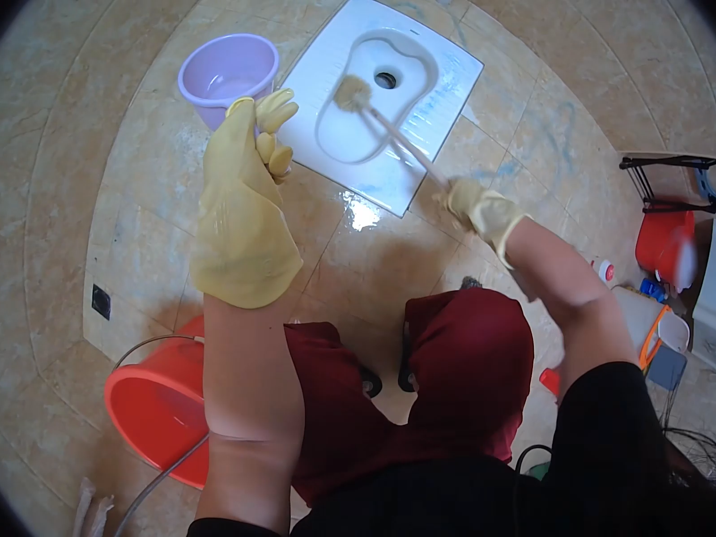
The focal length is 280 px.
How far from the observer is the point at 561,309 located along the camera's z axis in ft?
0.875

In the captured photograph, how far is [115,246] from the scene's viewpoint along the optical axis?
0.585m

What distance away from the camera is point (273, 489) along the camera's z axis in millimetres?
185

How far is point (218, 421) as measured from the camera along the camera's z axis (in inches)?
8.41

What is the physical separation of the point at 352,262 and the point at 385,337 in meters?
0.224

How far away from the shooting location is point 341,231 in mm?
656

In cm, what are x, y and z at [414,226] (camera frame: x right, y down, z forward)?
(14.1, -10.5, 67.7)

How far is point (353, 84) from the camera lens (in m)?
0.603

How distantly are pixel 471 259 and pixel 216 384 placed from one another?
2.226 feet

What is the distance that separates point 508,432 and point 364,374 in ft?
1.546

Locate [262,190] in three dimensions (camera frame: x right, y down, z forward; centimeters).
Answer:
(-7.5, -6.2, 20.3)

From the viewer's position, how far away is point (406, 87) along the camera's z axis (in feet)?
2.236

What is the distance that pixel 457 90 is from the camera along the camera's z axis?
0.586 meters

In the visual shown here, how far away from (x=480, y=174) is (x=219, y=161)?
65.7cm

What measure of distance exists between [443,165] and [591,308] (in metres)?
0.515

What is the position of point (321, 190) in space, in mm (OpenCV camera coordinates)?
(-86, -182, 625)

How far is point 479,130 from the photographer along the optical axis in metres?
0.616
